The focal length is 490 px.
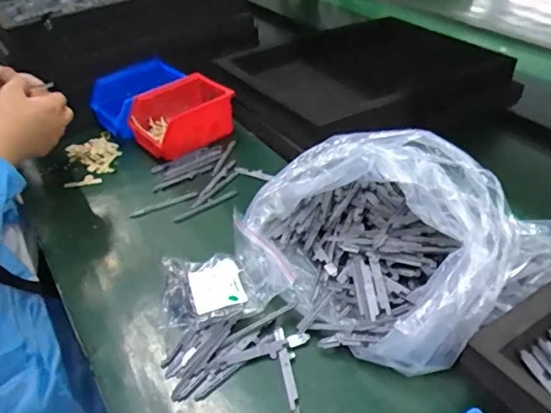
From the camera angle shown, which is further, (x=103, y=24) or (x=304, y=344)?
(x=103, y=24)

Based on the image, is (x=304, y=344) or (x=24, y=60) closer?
(x=304, y=344)

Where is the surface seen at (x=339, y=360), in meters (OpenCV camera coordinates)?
(0.061, 0.147, 0.464)

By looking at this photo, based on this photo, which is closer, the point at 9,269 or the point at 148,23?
the point at 9,269

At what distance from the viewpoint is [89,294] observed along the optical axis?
561 millimetres

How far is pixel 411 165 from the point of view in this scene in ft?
1.499

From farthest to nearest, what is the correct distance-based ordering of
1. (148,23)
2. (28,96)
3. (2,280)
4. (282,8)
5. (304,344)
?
1. (282,8)
2. (148,23)
3. (2,280)
4. (28,96)
5. (304,344)

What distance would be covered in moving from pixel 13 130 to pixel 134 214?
0.173 m

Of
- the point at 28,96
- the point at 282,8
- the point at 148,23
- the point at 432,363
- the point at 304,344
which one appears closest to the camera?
the point at 432,363

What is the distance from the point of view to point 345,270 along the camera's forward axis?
0.494 meters

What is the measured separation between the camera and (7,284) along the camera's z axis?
732 millimetres

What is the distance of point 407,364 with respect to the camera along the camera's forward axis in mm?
421

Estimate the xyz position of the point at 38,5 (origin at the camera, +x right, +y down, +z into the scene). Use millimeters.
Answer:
(-395, -335, 825)

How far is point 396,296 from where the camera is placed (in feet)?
1.551

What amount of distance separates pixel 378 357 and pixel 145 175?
442mm

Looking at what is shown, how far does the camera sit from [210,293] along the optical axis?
50.8 cm

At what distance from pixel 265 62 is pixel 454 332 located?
57.7 centimetres

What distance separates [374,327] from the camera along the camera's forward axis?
0.449 metres

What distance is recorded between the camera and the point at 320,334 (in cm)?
47.3

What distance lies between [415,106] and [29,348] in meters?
0.685

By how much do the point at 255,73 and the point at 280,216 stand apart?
37.6cm

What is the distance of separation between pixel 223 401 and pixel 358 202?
249 mm

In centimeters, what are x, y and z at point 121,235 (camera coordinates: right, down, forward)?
(-19.0, 3.6, 60.6)
